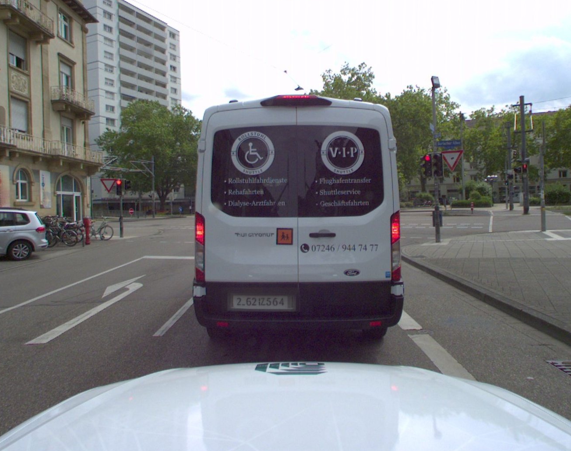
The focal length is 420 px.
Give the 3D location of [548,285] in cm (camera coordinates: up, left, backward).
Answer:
(-91, -408, -668)

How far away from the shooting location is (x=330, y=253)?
154 inches

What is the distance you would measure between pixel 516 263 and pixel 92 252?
46.2 ft

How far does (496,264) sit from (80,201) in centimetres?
2861

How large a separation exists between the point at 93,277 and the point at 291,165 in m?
7.62

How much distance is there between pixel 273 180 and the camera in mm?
3889

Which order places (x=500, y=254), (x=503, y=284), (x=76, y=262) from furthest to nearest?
1. (x=76, y=262)
2. (x=500, y=254)
3. (x=503, y=284)

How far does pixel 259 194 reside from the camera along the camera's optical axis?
3.90 m

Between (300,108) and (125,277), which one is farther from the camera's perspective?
(125,277)

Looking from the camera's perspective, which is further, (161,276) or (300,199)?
(161,276)

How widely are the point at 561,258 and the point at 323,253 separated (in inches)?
302

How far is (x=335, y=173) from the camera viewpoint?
3.86 meters

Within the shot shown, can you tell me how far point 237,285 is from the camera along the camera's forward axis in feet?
12.7

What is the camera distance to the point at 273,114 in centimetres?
399

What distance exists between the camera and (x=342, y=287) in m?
3.87

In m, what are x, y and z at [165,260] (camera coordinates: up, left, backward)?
(-0.98, 3.54, -12.55)

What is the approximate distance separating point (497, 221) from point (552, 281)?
18.1 metres

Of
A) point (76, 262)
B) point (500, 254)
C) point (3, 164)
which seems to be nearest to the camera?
point (500, 254)

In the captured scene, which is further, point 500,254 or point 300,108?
point 500,254

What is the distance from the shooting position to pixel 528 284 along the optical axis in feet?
22.4

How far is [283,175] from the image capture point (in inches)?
154

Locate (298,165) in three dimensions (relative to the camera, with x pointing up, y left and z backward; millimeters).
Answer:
(558, -118, -3914)

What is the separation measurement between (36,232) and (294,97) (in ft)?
42.4
